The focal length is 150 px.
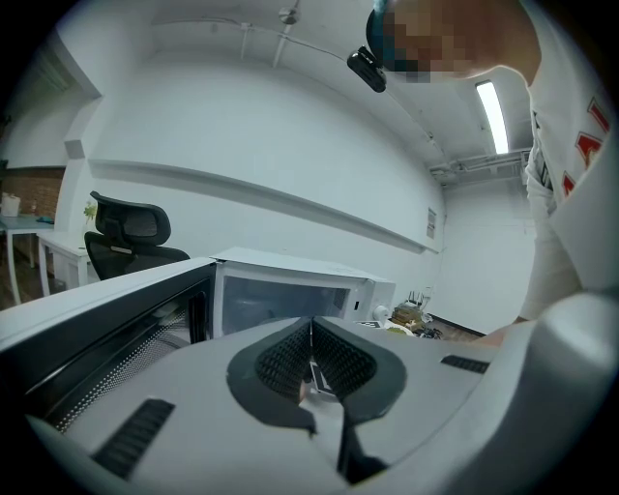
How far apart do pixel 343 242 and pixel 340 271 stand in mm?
1338

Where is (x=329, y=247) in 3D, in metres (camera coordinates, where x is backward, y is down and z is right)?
(-1.594, -0.002, 0.227)

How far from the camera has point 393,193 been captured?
69.09 inches

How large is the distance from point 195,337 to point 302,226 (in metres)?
1.33

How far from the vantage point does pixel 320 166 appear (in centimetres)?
132.0

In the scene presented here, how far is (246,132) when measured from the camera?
3.360ft

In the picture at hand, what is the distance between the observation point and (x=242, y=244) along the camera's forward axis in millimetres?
1244

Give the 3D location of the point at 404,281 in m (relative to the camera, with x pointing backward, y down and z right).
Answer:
(-2.238, 0.601, 1.663)

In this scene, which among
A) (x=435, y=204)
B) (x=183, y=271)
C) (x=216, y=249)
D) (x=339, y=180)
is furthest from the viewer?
(x=435, y=204)

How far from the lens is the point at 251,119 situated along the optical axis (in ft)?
3.36

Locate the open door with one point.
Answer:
(105, 318)

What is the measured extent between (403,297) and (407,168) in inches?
85.78

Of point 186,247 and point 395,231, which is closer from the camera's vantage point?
point 186,247

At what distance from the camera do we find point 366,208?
5.159ft

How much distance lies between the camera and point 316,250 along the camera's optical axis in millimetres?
1538

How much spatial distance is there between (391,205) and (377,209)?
28.8 centimetres

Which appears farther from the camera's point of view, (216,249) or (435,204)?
(435,204)

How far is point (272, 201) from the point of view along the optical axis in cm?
132.0
